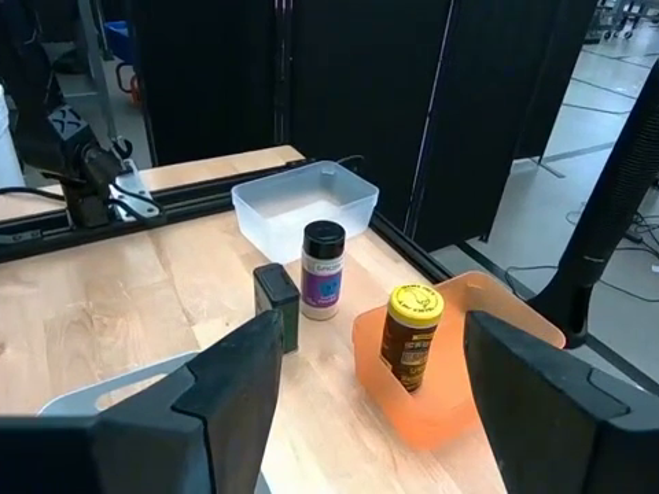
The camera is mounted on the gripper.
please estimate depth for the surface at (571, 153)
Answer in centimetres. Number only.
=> 318
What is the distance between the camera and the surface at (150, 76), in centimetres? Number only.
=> 143
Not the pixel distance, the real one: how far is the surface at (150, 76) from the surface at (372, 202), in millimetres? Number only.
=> 1132
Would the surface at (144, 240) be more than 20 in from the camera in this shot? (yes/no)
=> yes
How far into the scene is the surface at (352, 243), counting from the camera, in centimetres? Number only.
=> 65
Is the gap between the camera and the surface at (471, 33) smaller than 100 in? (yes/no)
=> yes
